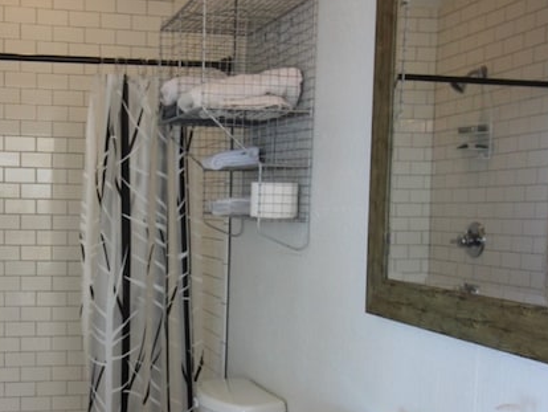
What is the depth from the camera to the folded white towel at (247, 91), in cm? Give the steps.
Opposite edges: (180, 91), (302, 91)
Physical size across the view: about 35.0 cm
Size in the image = 302 - 180 = 122 px
Focal length: about 770 px
Distance from the camera = focal length * physical size / size in the image = 770 * 35.0 / 122 = 220.9 cm
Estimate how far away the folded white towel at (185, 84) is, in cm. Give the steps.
Opposite edges: (162, 104), (218, 71)
Physical size across the view: about 21.5 cm
Size in the image = sqrt((218 - 162)^2 + (104 - 71)^2) = 65 px
Distance from the camera = focal length * physical size / size in the image = 770 * 21.5 / 65 = 254.7 cm
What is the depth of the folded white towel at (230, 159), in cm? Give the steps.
Opposite edges: (200, 163), (259, 157)
Physical size across the view: about 18.3 cm
Size in the image = sqrt((259 - 200)^2 + (163 - 157)^2) = 59 px
Distance from the camera = focal length * physical size / size in the image = 770 * 18.3 / 59 = 238.8 cm
